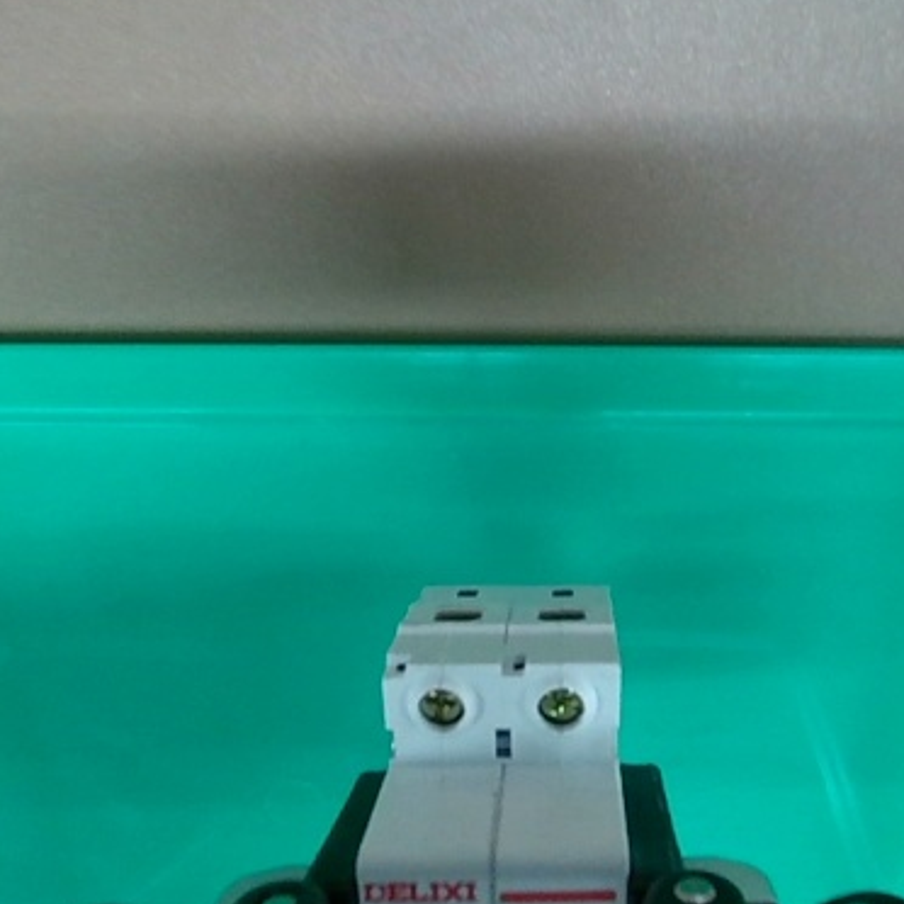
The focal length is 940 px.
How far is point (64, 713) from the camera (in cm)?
24.7
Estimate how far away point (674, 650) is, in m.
0.238
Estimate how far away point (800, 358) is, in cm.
18.5
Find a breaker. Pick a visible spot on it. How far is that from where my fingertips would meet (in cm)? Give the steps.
Where the fingertips would meet: at (507, 817), depth ≈ 16.4 cm
Breaker: at (496, 837), depth ≈ 13.0 cm
Forward = object depth − fingertip depth = 13.0 − 16.4 = -3.4 cm
Right of the fingertips ≈ 0.1 cm
Down from the fingertips ≈ -1.0 cm
Total distance = √(forward² + right² + down²) = √((-3.4)² + 0.1² + (-1.0)²) = 3.5 cm
